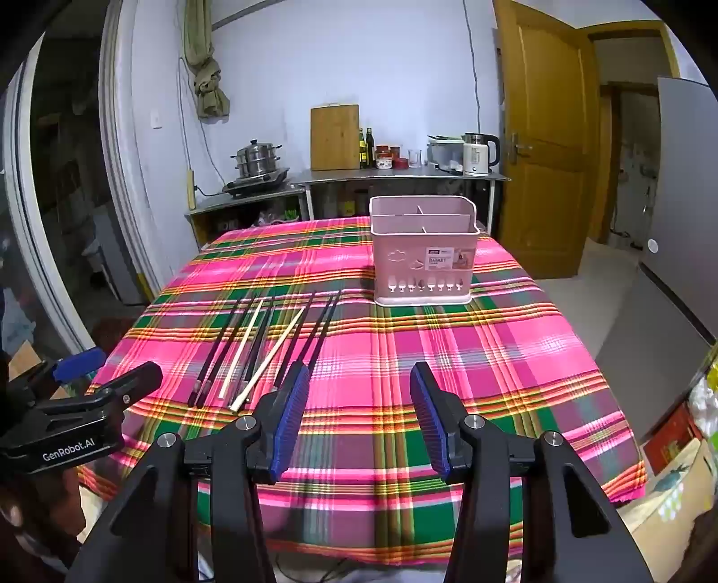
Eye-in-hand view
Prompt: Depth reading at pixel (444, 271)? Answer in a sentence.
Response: The distance between the camera and pixel (444, 271) comes out to 36.9 cm.

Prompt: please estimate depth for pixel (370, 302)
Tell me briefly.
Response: Pixel (370, 302) is at a depth of 41.1 cm.

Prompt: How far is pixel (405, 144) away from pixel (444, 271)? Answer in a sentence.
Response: Pixel (444, 271) lies at a distance from pixel (405, 144) of about 156.9 cm.

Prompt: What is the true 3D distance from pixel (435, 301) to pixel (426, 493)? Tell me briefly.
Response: Going straight from pixel (435, 301) to pixel (426, 493) covers 27.1 cm.

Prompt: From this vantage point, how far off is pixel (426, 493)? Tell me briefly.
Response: The z-distance from the camera to pixel (426, 493) is 18.2 cm.

